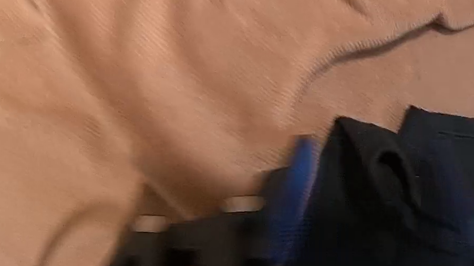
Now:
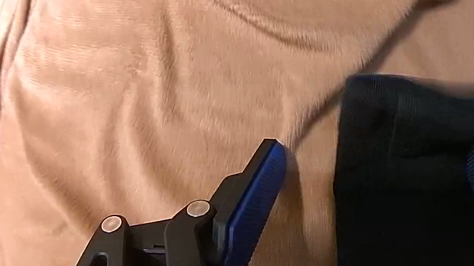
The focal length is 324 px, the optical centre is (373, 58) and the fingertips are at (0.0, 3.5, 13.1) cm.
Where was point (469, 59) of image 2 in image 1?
[440, 76]
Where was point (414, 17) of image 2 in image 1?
[424, 29]
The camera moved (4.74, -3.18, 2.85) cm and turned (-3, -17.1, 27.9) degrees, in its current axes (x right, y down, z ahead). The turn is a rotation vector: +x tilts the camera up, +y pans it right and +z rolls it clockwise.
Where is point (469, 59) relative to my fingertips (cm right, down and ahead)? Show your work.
Same point in image 1: (440, 76)
Lens distortion: small
Corrected for the turn = (440, 76) rotated by (3, 17.1, -27.9) degrees = (543, -2)
Disparity in x = 543 − 469 = 74 px
Pixels from centre = 543 − 373 = 170 px
Depth = (focal length × move right − pixels from centre × move ahead) / disparity = (324 × 4.74 − 170 × 2.85) / 74 = (1535.76 − 484.5) / 74 = 1051.26 / 74 = 14.2 cm
Right of the camera ≈ 4.4 cm
Down from the camera ≈ 0.0 cm
From the fingertips = (right, down, depth) − fingertips = (4.4, 0.0, 14.2) − (0.0, 3.5, 13.1) = (4.4, -3.5, 1.1) cm
If I closed now, would that point be between the fingertips? no
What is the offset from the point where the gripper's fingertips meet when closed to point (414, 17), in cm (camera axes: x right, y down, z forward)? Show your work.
Same point in image 1: (424, 29)
Lens distortion: small
Corrected for the turn = (424, 29) rotated by (3, 17.1, -27.9) degrees = (501, -38)
Disparity in x = 501 − 414 = 87 px
Pixels from centre = 501 − 373 = 128 px
Depth = (focal length × move right − pixels from centre × move ahead) / disparity = (324 × 4.74 − 128 × 2.85) / 87 = (1535.76 − 364.8) / 87 = 1170.96 / 87 = 13.5 cm
Right of the camera = (x − centre x) × depth / focal length = (414 − 373) × 13.5 / 324 = 1.7 cm
Down from the camera = (y − centre y) × depth / focal length = (17 − 58) × 13.5 / 324 = -1.7 cm
From the fingertips = (right, down, depth) − fingertips = (1.7, -1.7, 13.5) − (0.0, 3.5, 13.1) = (1.7, -5.2, 0.4) cm
If I closed now, would that point be between the fingertips? no
